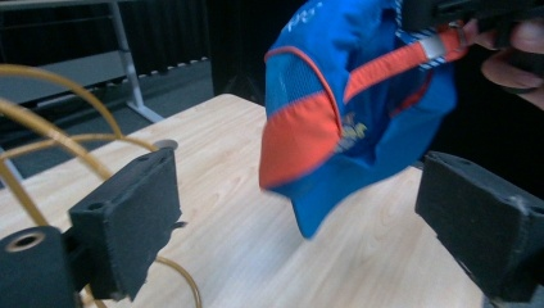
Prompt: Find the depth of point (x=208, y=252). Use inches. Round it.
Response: 13 inches or so.

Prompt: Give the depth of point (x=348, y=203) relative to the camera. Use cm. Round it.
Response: That's 42 centimeters.

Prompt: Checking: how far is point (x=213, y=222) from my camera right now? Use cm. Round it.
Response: About 38 centimeters.

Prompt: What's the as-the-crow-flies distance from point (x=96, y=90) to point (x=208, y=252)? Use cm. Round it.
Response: approx 209 centimeters

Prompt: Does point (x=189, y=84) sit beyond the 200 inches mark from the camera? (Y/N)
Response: N

